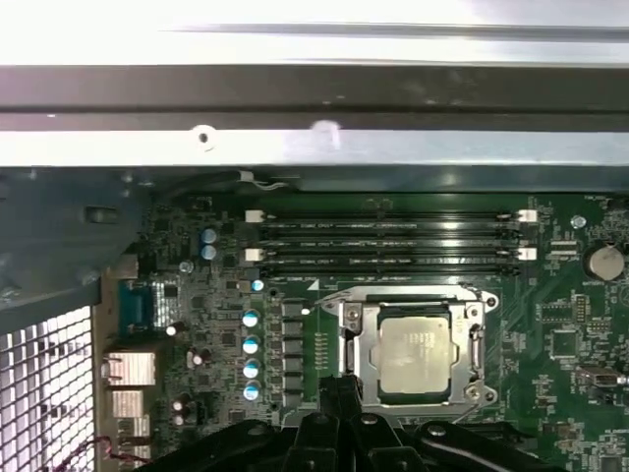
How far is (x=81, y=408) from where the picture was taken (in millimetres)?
177

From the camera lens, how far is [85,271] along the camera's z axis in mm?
148

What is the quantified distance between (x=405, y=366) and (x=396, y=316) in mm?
29

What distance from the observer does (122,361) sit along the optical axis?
0.19 m

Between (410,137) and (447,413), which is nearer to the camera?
(410,137)

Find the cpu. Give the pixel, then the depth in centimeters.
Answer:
(418, 360), 21.8 centimeters

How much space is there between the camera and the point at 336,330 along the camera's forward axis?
0.22m

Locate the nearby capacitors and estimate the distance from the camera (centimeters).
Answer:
[251,346], 21.5 centimeters

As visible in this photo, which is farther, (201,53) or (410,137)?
(201,53)

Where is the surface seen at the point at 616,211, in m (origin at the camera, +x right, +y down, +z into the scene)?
(0.179, -0.017, 0.227)

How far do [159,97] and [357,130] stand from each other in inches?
1.46

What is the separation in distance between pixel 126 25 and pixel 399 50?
171 millimetres

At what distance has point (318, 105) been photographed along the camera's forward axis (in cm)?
7.3

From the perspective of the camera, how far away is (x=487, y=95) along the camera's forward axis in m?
0.07

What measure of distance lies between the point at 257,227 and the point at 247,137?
13.6 centimetres

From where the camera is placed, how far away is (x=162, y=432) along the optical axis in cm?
22.3

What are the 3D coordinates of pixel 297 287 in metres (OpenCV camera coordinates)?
(-0.009, 0.027, 0.223)

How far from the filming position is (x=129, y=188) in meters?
0.16

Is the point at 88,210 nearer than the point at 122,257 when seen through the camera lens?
Yes
